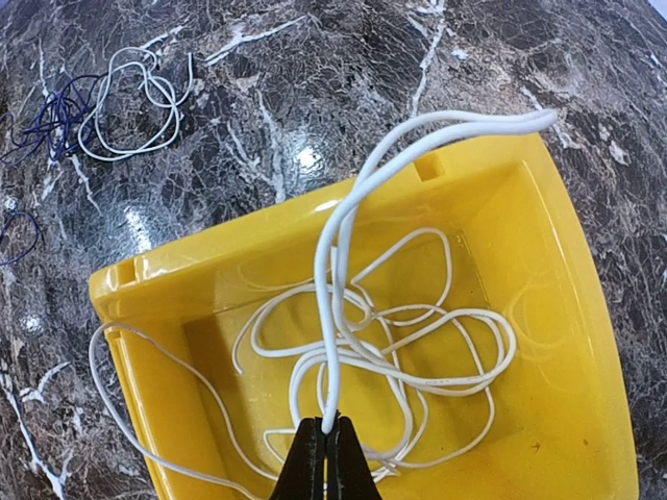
How far is the surface at (x=533, y=451) away from the surface at (x=270, y=213) in inches? Digits only.
5.2
Tell me how far into the scene the surface at (x=585, y=41) sits, measured from the camera. I need it in inches. Digits only.
6.5
How far is the surface at (x=410, y=485) from where the picture was taken in inches? Digits only.
5.1
